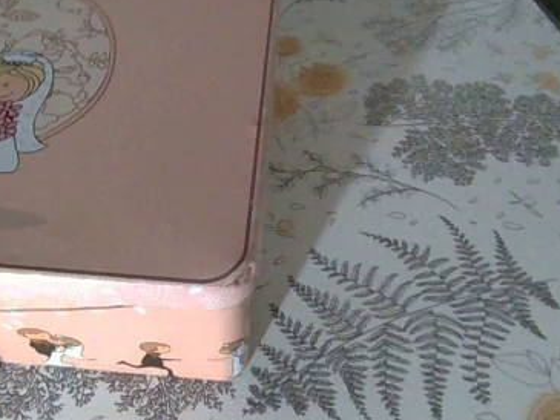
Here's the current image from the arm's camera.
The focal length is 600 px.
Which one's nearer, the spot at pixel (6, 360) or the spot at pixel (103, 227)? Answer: The spot at pixel (103, 227).
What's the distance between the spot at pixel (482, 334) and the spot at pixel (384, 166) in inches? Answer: About 4.3 in.
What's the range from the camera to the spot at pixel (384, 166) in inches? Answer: About 13.5 in.
